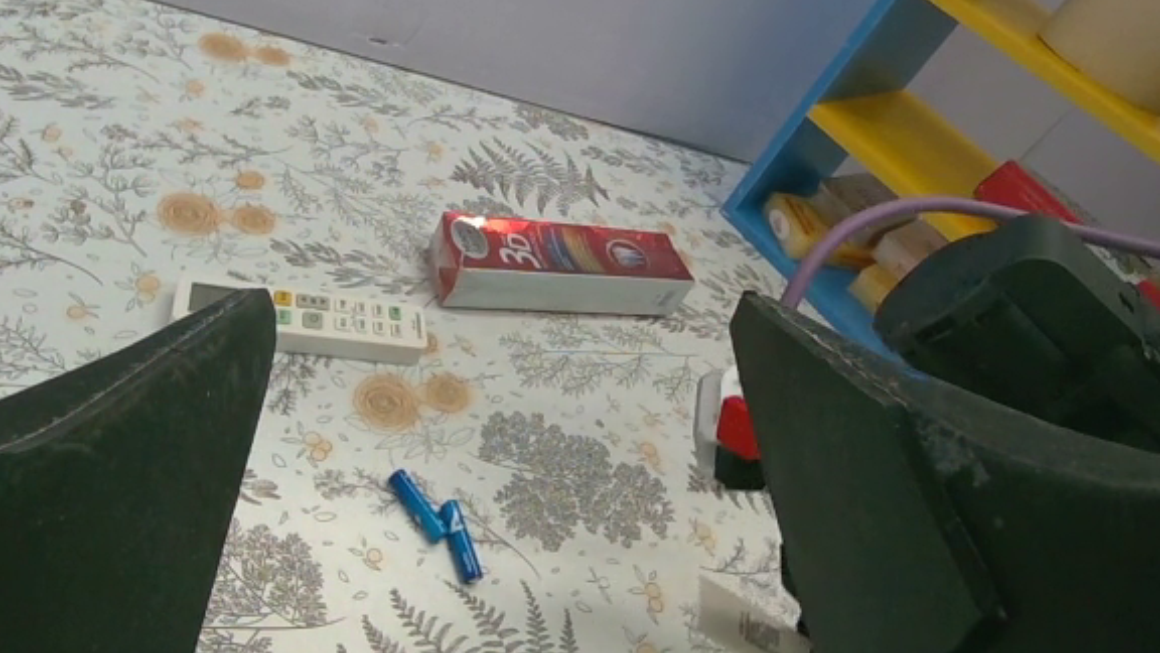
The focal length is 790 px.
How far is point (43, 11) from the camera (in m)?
0.604
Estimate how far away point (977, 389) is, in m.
0.274
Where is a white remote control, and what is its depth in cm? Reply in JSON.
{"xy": [333, 325], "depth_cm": 47.1}
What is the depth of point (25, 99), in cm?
53.0
